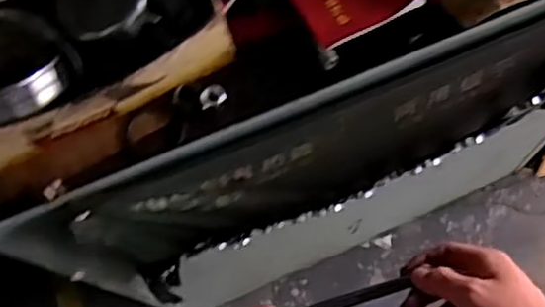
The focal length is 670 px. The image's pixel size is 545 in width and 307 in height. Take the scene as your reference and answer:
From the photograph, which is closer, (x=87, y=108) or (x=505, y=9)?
(x=87, y=108)

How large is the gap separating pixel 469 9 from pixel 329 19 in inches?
4.62

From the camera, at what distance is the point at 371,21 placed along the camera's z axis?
1.780ft

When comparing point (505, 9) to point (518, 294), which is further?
point (505, 9)

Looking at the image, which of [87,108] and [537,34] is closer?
[87,108]

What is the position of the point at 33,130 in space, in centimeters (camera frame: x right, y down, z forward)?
(-16.4, -1.7, 48.6)

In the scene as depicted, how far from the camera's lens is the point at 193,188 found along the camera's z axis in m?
0.571

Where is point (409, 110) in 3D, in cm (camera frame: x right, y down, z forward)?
(12.5, -3.9, 59.8)

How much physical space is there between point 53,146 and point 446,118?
347 mm

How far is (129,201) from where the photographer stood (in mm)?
546

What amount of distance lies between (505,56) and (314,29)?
0.601 feet

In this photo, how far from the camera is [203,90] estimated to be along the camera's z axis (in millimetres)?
539

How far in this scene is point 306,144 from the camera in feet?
1.899

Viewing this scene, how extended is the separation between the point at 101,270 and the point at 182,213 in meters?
0.220

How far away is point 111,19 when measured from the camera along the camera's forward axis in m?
0.474

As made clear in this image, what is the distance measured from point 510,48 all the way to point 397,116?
0.392 ft

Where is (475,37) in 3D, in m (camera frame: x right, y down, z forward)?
(0.170, -0.098, 0.546)

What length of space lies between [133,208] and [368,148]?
0.712 ft

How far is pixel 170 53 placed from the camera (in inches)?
18.86

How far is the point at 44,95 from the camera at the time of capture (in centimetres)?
47.0

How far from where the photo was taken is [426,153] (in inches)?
26.28
